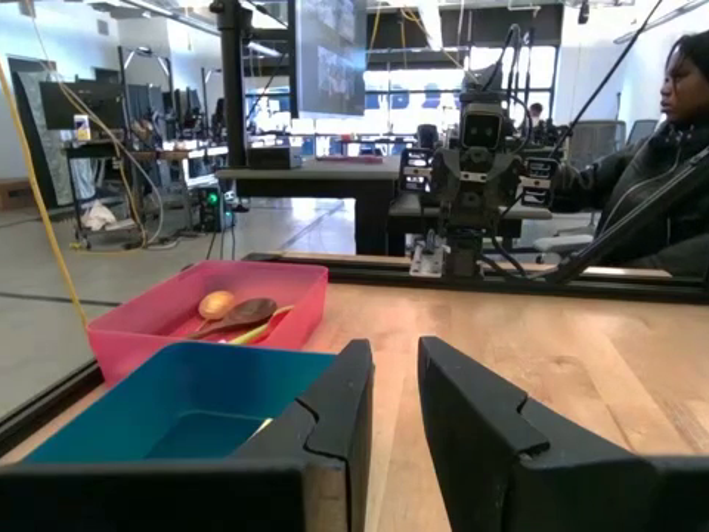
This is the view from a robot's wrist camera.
> Going by the picture from the wrist, should the gripper shift up or shift down to point at the blue tray seen at [188, 407]?
Down.
> Still short of the blue tray seen at [188, 407] after the jaws advance 0.2 m straight ahead?
Yep.
> To grab the blue tray seen at [188, 407], do I steer left or right?
Left.
